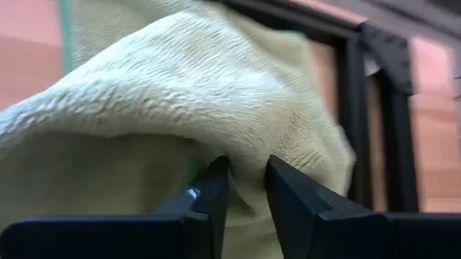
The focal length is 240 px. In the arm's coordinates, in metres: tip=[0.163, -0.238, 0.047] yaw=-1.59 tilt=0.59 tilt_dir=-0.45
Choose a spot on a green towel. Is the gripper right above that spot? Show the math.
Green towel: pixel (244, 160)
Going straight down, the gripper lands at: (251, 168)
Offset right in the picture ≈ -0.007 m
Offset up in the picture ≈ 0.004 m
Picture right, in the arm's axes = (cos(yaw), sin(yaw)) = (cos(-1.59), sin(-1.59)) = (-0.019, -1.000)
Picture up, in the arm's axes = (-sin(yaw), cos(yaw)) = (1.000, -0.019)
Move = offset right × picture right + offset up × picture up = -0.007 × (-0.019, -1.000) + 0.004 × (1.000, -0.019) = (0.004, 0.007) m
New position = tip + move = (0.163, -0.238) + (0.004, 0.007) = (0.167, -0.231) m
Distance to move = √(0.004² + 0.007²) = 0.008 m
Lined up (within 0.02 m)? 0.008 < 0.02, so yes
